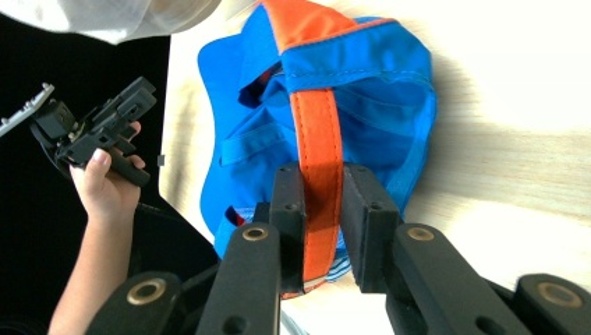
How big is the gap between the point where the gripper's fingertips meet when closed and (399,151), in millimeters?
40

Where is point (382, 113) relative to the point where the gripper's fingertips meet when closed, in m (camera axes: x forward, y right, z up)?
(0.016, 0.028, 0.029)

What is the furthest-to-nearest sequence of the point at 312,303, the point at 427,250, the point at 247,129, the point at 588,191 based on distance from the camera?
the point at 312,303
the point at 247,129
the point at 588,191
the point at 427,250

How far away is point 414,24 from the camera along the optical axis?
147 mm

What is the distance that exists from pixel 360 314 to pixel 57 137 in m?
0.390

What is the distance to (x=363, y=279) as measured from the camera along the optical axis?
81 mm

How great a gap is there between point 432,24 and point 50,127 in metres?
0.409

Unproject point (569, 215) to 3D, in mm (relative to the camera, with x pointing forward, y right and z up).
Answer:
(97, 88, -16)

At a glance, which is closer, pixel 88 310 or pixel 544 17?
pixel 544 17

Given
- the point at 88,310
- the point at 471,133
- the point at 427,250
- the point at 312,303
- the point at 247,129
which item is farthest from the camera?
the point at 88,310

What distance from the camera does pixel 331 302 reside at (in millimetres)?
193

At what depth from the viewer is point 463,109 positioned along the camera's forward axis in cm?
12.6

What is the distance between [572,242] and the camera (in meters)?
0.096

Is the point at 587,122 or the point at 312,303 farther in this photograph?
the point at 312,303

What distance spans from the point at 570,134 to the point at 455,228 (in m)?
0.052

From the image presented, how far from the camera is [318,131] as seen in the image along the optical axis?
0.102m

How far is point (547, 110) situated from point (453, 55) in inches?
1.73

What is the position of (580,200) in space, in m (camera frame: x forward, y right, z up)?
(0.095, 0.090, -0.010)

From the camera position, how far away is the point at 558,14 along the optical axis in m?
0.101

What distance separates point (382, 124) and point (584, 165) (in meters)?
0.066

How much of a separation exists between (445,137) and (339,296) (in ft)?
0.394

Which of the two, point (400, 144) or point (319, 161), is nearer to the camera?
point (319, 161)

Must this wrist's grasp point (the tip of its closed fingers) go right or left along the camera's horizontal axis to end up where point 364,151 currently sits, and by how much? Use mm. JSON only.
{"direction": "right", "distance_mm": 22}

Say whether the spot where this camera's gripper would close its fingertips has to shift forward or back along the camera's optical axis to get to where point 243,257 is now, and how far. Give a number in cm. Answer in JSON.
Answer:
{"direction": "back", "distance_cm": 4.9}

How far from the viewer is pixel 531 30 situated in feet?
0.350

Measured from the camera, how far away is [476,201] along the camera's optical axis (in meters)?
0.121

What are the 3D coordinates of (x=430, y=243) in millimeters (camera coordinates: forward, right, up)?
(67, 30, -17)
